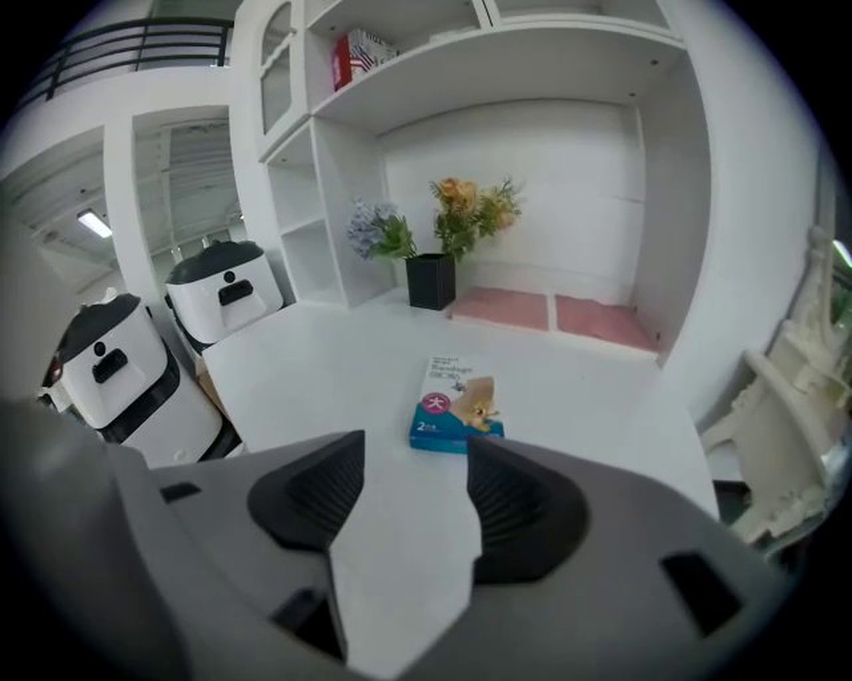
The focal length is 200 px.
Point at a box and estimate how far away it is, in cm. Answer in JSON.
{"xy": [457, 407], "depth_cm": 20.5}
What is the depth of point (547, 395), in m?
0.223
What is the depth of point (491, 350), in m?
0.314
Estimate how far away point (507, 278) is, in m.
0.504
